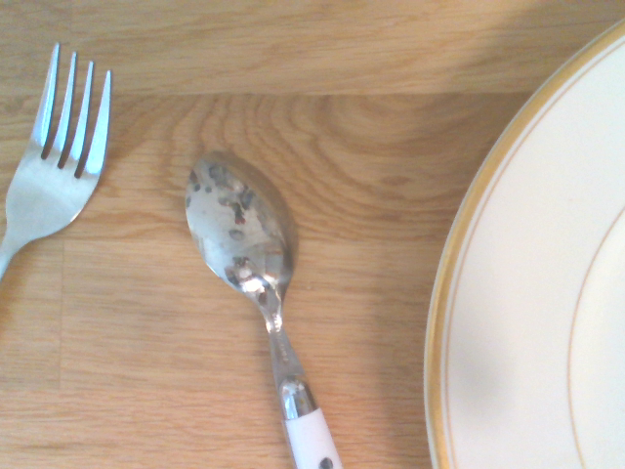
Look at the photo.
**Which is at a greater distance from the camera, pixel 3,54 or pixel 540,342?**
My answer is pixel 3,54.

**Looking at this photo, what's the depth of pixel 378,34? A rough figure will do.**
Somewhere near 203 millimeters.

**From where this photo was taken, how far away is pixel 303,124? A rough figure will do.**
204 millimeters or so.

